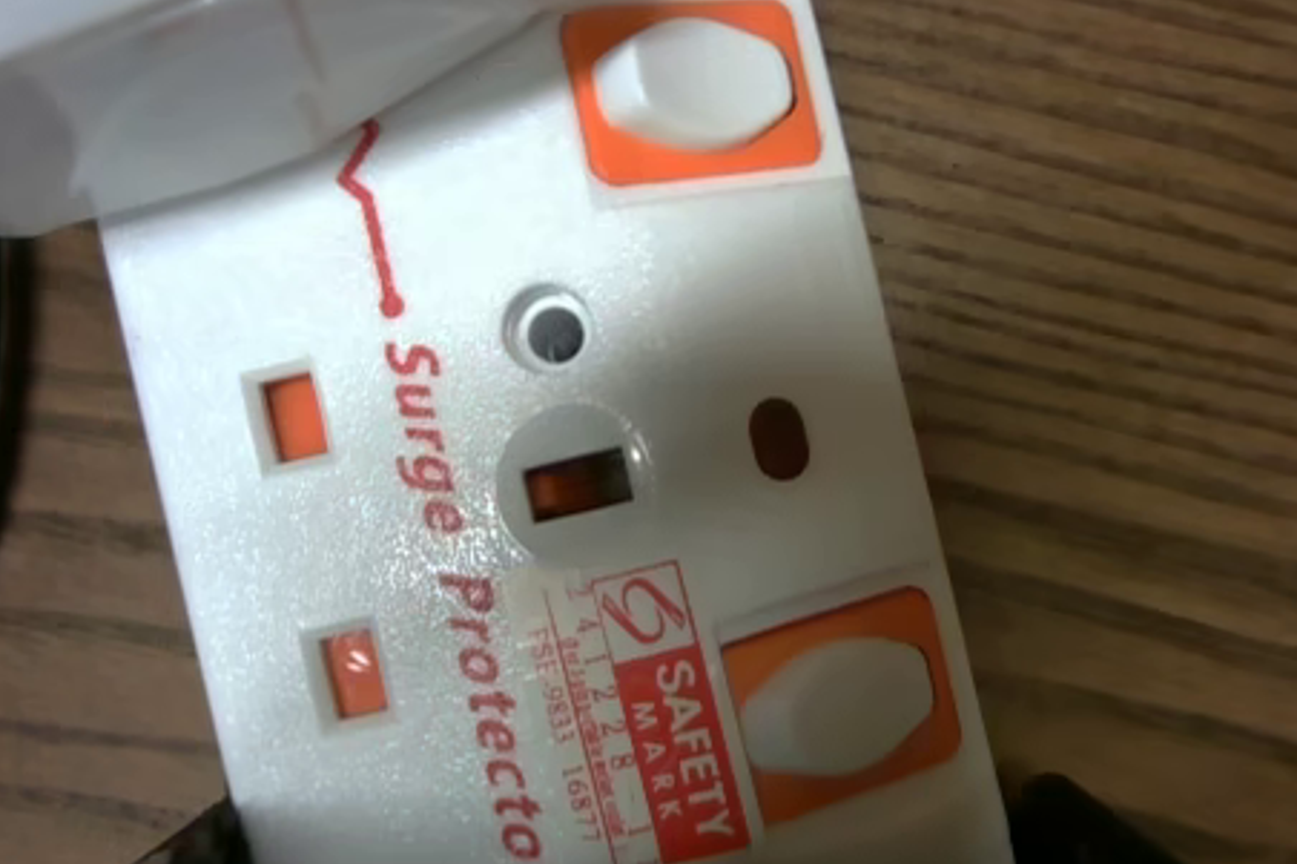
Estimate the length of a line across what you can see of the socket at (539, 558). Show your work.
Real size ≈ 6.3 cm
Edges: (195, 640), (923, 467)
Size in pixels = √((923 - 195)² + (640 - 467)²) = 748 px
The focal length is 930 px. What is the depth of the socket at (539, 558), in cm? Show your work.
Depth = focal length · real size / size in pixels = 930 · 6.3 / 748 = 7.8 cm
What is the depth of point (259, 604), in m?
0.08
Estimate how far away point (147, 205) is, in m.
0.08
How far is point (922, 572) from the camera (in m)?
0.08
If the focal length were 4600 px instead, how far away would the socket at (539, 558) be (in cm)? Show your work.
Depth = focal length · real size / size in pixels = 4600 · 6.3 / 748 = 38.7 cm
